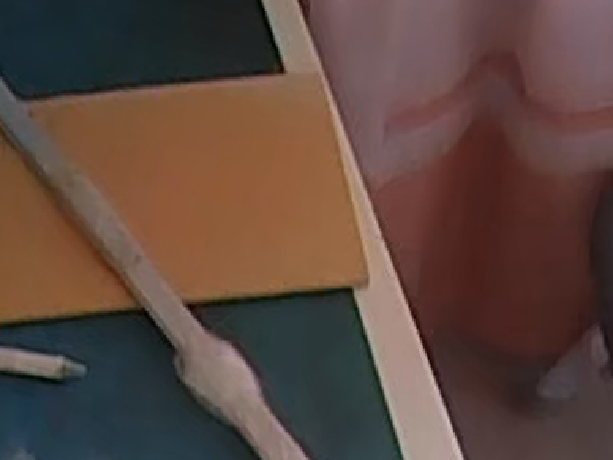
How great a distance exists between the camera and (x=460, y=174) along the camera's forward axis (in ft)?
3.88

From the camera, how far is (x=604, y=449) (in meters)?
1.43

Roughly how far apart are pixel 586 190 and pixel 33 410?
2.491 feet

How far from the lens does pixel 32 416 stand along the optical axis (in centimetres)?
63.0

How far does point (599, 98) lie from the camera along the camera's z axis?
1.16 metres

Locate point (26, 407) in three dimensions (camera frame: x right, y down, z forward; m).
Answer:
(-0.150, 0.094, 0.635)

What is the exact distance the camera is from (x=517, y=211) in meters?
1.24

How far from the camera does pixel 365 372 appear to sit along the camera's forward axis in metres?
0.67

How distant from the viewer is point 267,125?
2.819ft

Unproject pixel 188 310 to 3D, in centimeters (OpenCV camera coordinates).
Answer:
(-6.5, 4.5, 66.7)

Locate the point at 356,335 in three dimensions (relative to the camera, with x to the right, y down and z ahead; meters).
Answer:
(0.027, 0.060, 0.682)

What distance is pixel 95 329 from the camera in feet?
2.20

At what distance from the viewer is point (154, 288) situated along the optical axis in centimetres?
66.6
